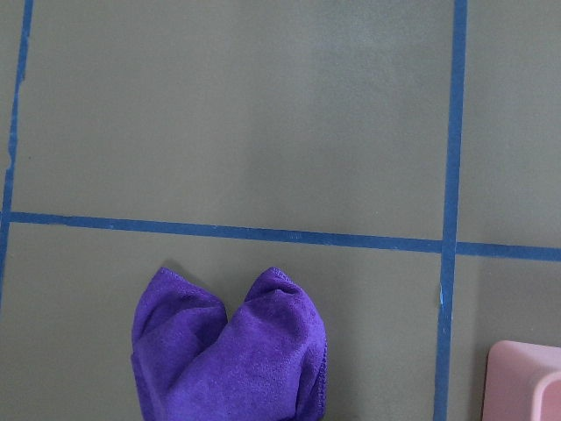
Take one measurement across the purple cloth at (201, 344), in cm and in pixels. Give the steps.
Physical size ≈ 15.7 cm
Edge pixels: (132, 344), (326, 344)
Apparent size = 326 - 132 = 194 px
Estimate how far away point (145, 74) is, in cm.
37.3
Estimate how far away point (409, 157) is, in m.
0.327
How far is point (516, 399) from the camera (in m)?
0.237
